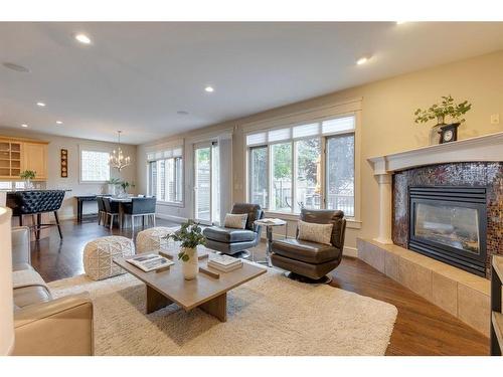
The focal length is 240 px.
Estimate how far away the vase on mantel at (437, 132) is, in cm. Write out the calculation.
Endpoints: (442, 115), (431, 145)
Physical size ≈ 38.5 cm
Size in pixels = √((442 - 431)² + (145 - 115)²) = 32 px
Depth = focal length · physical size / size in pixels = 240 · 38.5 / 32 = 288.8 cm
